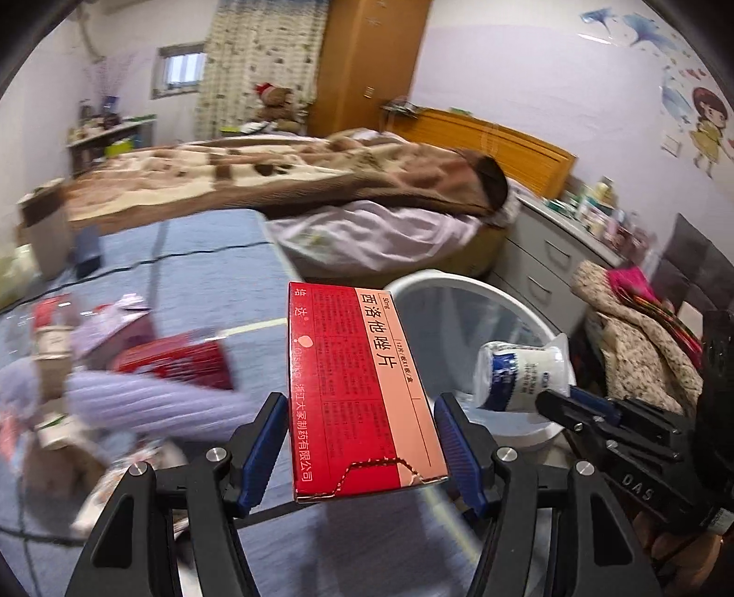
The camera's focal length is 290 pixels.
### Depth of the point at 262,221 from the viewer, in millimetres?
419 mm

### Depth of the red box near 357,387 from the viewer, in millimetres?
110 mm

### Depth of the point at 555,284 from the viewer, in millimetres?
760 mm

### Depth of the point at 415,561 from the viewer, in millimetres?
112 mm

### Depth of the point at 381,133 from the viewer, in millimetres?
1717 mm

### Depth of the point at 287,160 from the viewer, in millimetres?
929 mm

